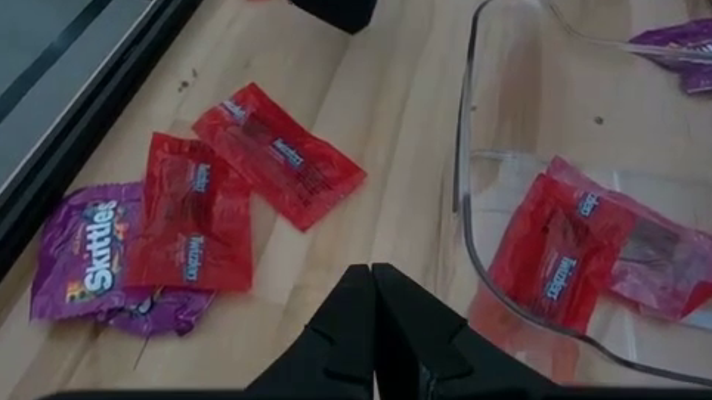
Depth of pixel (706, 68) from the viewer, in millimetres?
approximately 366 millimetres
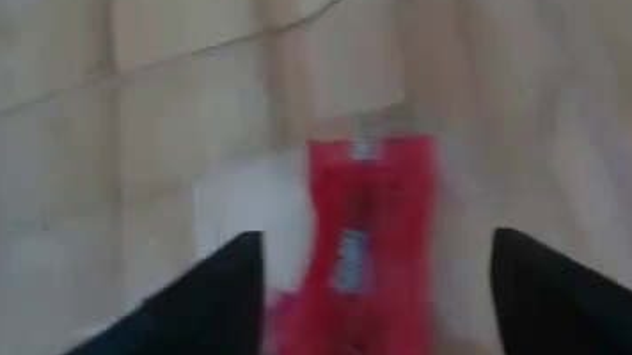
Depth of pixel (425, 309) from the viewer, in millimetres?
approximately 232 millimetres
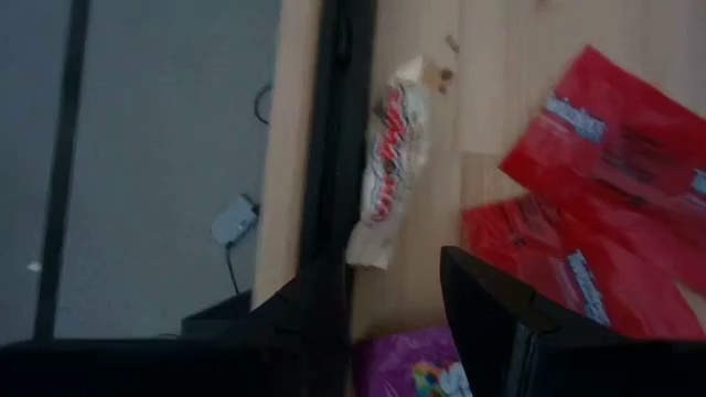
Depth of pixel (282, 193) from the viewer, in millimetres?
approximately 134 millimetres
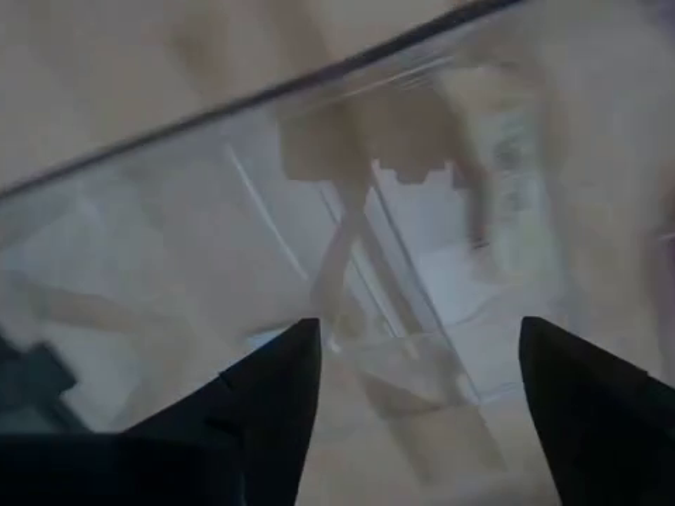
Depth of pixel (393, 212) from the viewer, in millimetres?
approximately 175 millimetres
